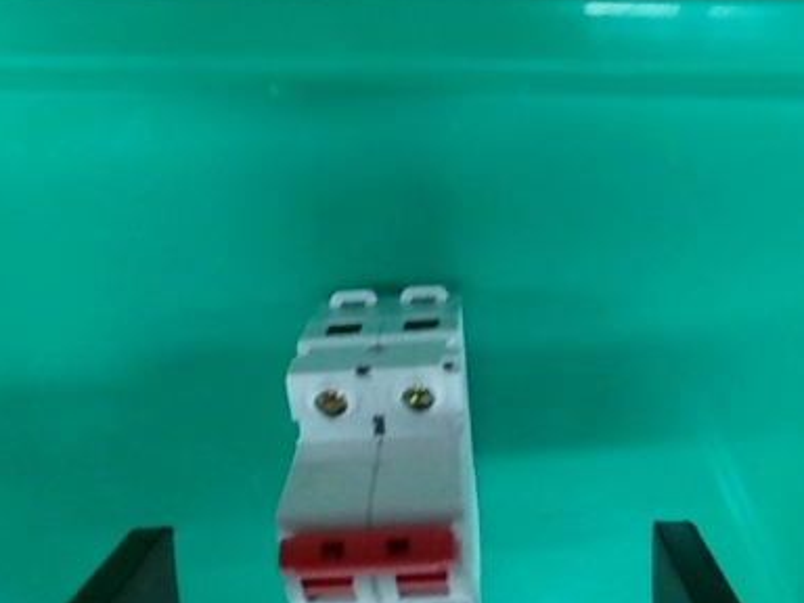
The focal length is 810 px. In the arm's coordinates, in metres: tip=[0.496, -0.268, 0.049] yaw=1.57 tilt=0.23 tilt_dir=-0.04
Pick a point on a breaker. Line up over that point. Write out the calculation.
Breaker: at (375, 514)
Spot straight below the gripper: (414, 539)
Error right in the picture ≈ -0.006 m
Error up in the picture ≈ 0.013 m
Picture right, in the arm's axes = (cos(yaw), sin(yaw)) = (cos(1.57), sin(1.57)) = (0.001, 1.000)
Picture up, in the arm's axes = (-sin(yaw), cos(yaw)) = (-1.000, 0.001)
Move = error right × picture right + error up × picture up = -0.006 × (0.001, 1.000) + 0.013 × (-1.000, 0.001) = (-0.013, -0.006) m
Goal = tip + move = (0.496, -0.268) + (-0.013, -0.006) = (0.483, -0.274) m
Length of the move = √((-0.013)² + (-0.006)²) = 0.014 m
Lined up before moving (within 0.02 m)? 0.014 < 0.02, so yes
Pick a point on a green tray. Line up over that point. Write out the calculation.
Green tray: at (786, 256)
Spot straight below the gripper: (414, 539)
Error right in the picture ≈ 0.091 m
Error up in the picture ≈ 0.040 m
Picture right, in the arm's axes = (cos(yaw), sin(yaw)) = (cos(1.57), sin(1.57)) = (0.001, 1.000)
Picture up, in the arm's axes = (-sin(yaw), cos(yaw)) = (-1.000, 0.001)
Move = error right × picture right + error up × picture up = 0.091 × (0.001, 1.000) + 0.040 × (-1.000, 0.001) = (-0.040, 0.091) m
Goal = tip + move = (0.496, -0.268) + (-0.040, 0.091) = (0.456, -0.177) m
Length of the move = √((-0.040)² + 0.091²) = 0.099 m
Lined up before moving (within 0.02 m)? 0.099 ≥ 0.02, so no
